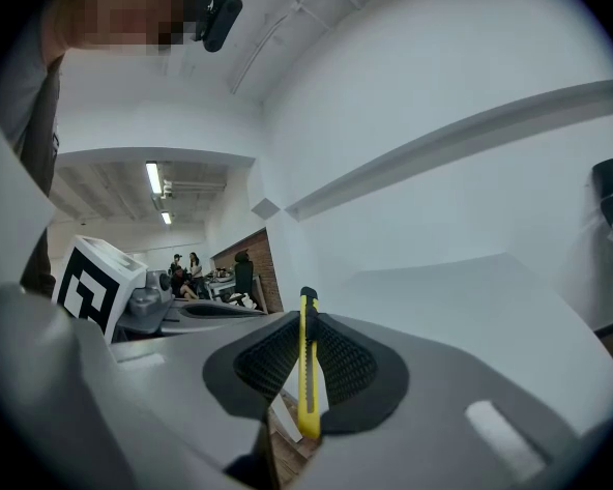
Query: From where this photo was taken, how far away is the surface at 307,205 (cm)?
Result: ~155.5 cm
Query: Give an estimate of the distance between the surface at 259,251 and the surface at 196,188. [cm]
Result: ~222.4 cm
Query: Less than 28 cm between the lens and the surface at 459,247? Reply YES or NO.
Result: NO
